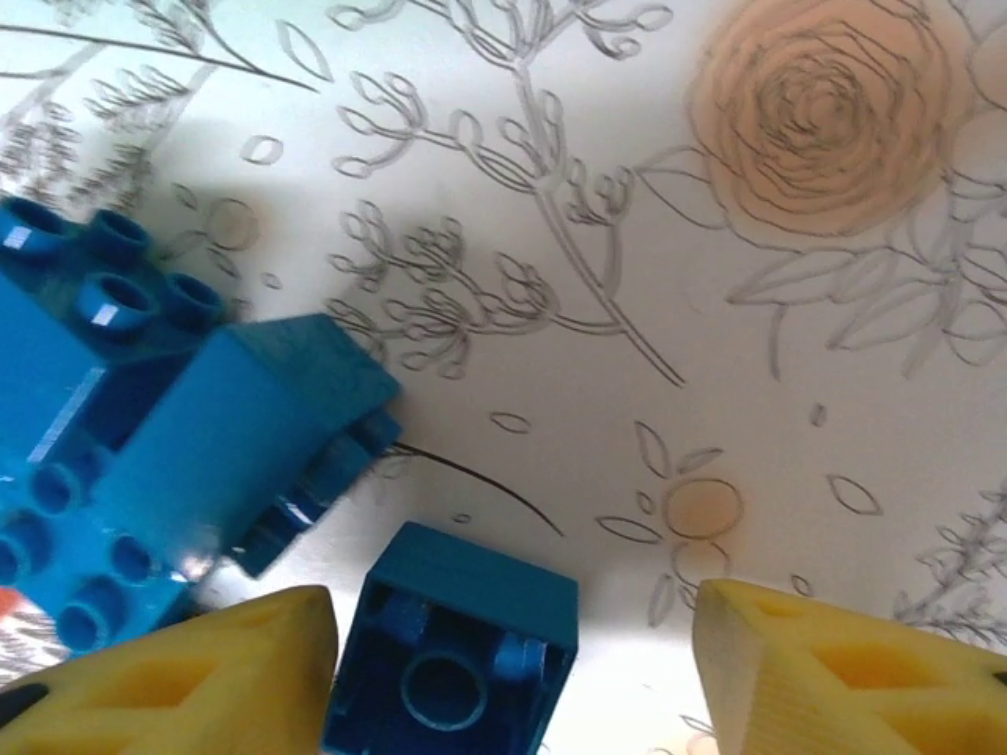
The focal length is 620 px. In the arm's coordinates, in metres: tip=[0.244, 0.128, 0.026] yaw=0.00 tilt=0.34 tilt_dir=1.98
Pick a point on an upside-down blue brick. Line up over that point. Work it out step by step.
Upside-down blue brick: pixel (458, 651)
Where the gripper would land: (516, 608)
Offset right in the image ≈ -0.008 m
Offset up in the image ≈ -0.004 m
Image right, in the arm's axes = (cos(yaw), sin(yaw)) = (cos(0.00), sin(0.00)) = (1.000, 0.000)
Image up, in the arm's axes = (-sin(yaw), cos(yaw)) = (0.000, 1.000)
Move = offset right × image right + offset up × image up = -0.008 × (1.000, 0.000) + (-0.004) × (0.000, 1.000) = (-0.008, -0.004) m
New position = tip + move = (0.244, 0.128) + (-0.008, -0.004) = (0.236, 0.124) m
Length of the move = √((-0.008)² + (-0.004)²) = 0.009 m
Lined up before moving (within 0.02 m)? 0.009 < 0.02, so yes
